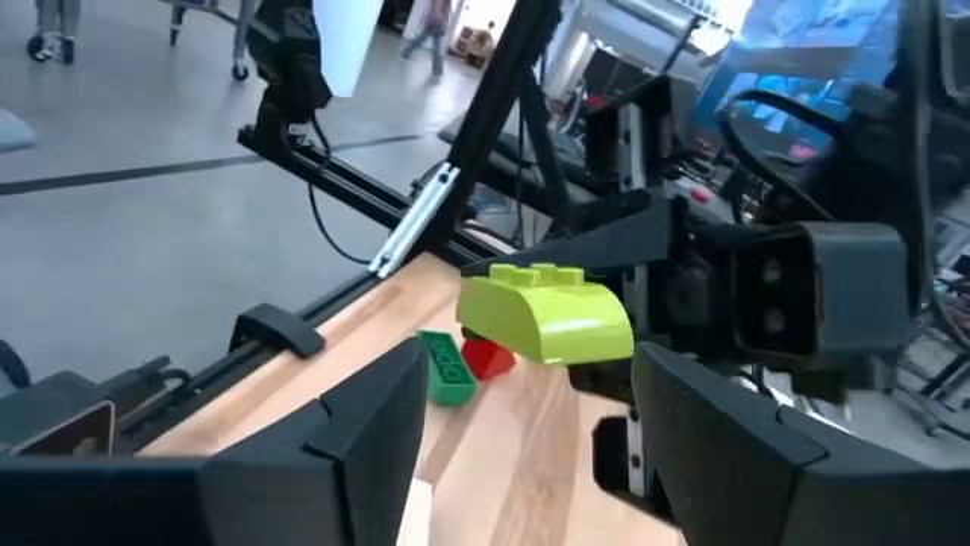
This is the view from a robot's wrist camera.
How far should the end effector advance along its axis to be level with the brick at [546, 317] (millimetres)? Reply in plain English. Only counting the approach direction, the brick at [546, 317] is forward of the fingertip plane by 28 mm.
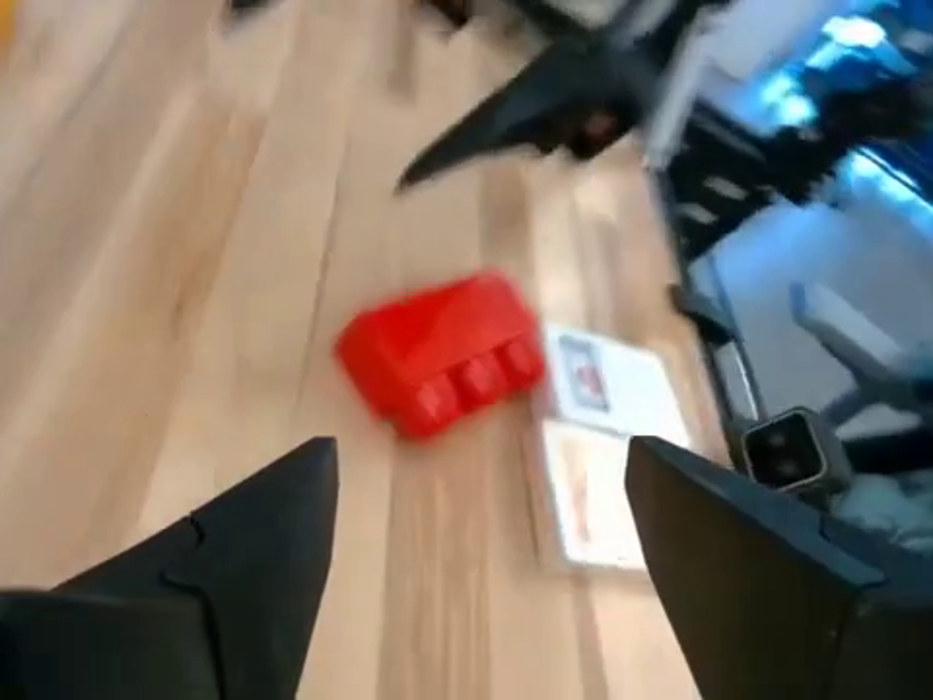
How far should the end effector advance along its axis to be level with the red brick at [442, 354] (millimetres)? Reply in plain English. Only counting the approach direction, the red brick at [442, 354] is forward of the fingertip plane by 155 mm.
